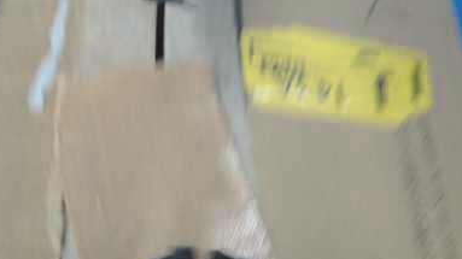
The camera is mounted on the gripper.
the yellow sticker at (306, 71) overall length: 6.1 centimetres
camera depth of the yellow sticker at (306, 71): 24.4 centimetres
